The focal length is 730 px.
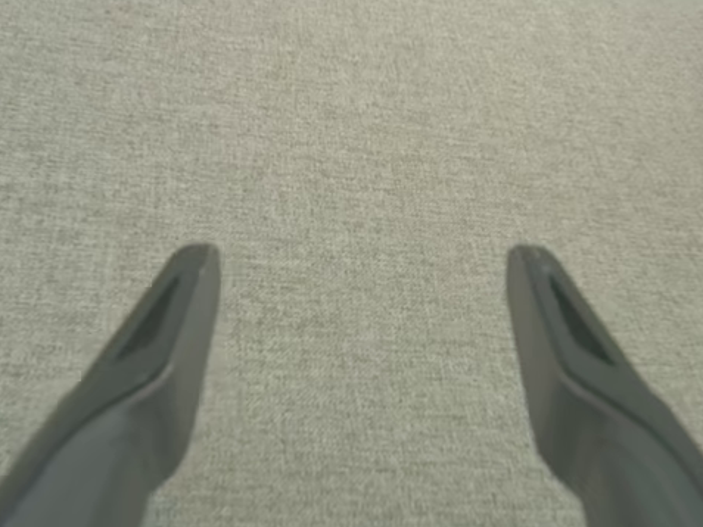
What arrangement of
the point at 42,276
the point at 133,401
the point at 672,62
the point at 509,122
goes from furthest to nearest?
the point at 672,62
the point at 509,122
the point at 42,276
the point at 133,401

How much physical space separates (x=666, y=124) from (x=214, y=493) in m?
0.21

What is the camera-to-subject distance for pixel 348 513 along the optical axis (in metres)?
0.15

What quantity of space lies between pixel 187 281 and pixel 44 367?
6.9 centimetres

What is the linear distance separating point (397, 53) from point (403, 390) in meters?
0.13

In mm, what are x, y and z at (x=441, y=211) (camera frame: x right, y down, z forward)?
(26, -15, 205)

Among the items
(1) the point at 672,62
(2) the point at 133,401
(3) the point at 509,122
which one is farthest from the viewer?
(1) the point at 672,62

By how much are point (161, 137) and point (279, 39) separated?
0.07 metres

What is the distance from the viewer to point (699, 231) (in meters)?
0.23

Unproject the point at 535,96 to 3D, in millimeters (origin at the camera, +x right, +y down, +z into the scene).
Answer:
(67, -60, 256)

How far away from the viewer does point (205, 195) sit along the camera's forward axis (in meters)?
0.19

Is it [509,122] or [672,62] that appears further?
[672,62]

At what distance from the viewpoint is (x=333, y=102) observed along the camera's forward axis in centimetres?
22.4

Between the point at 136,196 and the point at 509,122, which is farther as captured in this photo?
the point at 509,122

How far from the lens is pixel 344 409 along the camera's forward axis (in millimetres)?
161

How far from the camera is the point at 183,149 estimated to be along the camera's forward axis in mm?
195

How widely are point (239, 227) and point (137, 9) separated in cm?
9.7

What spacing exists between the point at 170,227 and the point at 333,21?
11.7cm

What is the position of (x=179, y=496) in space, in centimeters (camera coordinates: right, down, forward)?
(-3.4, 4.6, 14.2)

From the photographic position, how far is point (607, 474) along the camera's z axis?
79 mm

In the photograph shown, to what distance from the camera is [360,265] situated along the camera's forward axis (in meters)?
0.19

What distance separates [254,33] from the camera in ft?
0.78

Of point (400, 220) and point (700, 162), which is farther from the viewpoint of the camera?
point (700, 162)
